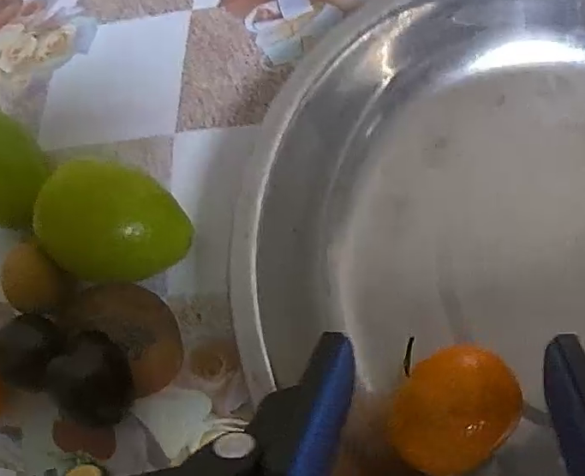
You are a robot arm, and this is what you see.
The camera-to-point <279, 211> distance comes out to 150 millimetres.
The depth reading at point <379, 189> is 173 millimetres.
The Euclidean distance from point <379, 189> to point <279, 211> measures 41 millimetres.
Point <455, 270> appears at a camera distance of 164 millimetres.
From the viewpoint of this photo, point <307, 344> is 146 millimetres away.
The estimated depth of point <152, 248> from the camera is 158 millimetres.
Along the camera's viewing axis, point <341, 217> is 168 millimetres out.
